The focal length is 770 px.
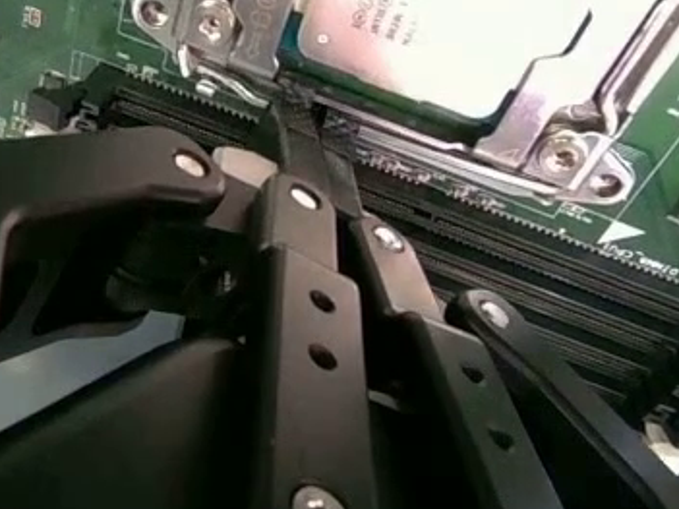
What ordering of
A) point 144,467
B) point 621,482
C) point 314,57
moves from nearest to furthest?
point 144,467
point 621,482
point 314,57

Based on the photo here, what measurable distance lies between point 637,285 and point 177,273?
0.338ft

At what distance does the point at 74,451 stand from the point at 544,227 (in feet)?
0.396

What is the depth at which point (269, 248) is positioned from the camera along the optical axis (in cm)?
9.9

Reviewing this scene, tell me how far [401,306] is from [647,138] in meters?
0.069

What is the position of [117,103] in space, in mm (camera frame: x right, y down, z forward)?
(-46, -31, 153)

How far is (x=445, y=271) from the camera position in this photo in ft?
0.566

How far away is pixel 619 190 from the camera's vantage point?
0.155 metres

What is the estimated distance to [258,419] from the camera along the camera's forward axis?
72 mm

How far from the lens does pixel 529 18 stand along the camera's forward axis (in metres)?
0.129

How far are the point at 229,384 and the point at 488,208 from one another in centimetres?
9.4

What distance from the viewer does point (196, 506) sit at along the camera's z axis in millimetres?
69

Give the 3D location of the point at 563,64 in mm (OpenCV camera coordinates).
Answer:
(38, -33, 134)

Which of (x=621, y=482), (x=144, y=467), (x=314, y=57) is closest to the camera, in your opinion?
(x=144, y=467)

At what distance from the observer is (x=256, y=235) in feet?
0.344

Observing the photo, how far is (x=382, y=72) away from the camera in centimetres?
13.8

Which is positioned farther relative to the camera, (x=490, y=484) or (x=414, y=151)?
(x=414, y=151)

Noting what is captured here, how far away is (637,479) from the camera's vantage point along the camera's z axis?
0.321 feet

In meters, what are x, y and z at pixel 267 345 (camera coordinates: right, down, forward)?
(-0.008, 0.009, 0.082)

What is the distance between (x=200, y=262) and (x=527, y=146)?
0.069 meters

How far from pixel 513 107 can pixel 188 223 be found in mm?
67

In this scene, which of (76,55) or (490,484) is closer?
(490,484)

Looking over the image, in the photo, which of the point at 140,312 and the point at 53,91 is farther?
the point at 53,91
